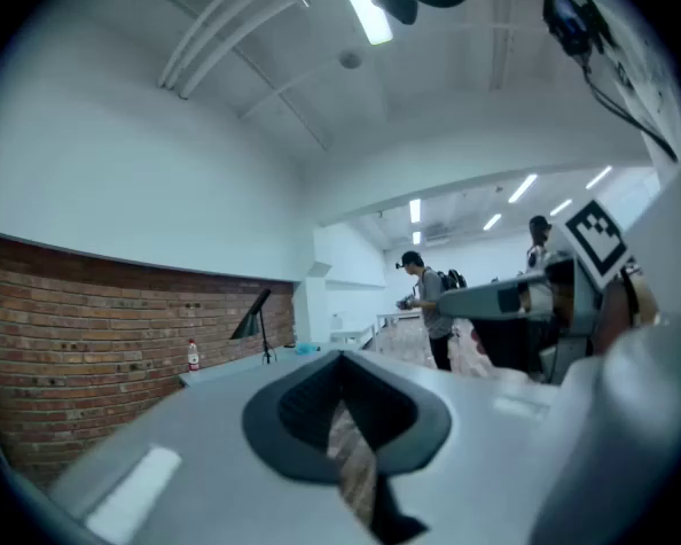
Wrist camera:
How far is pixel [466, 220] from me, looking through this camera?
about 506.1 centimeters
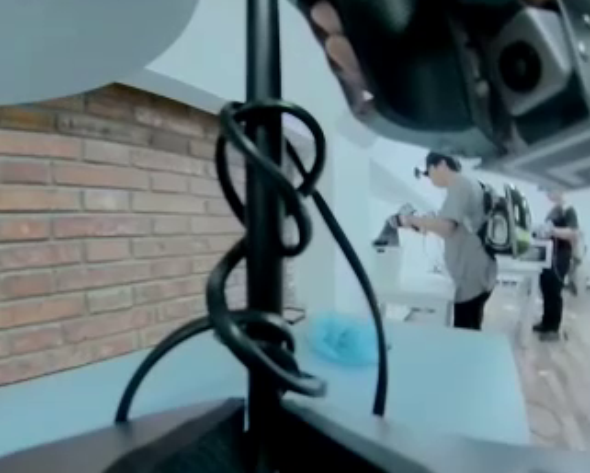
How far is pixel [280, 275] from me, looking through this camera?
about 10.0 centimeters
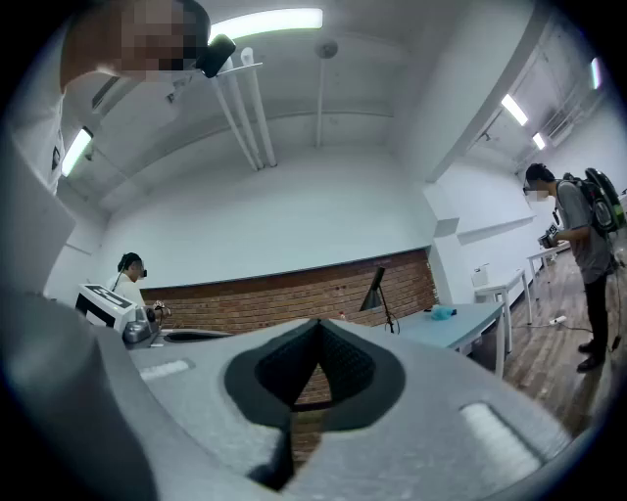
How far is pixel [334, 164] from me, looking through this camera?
about 170.2 centimeters
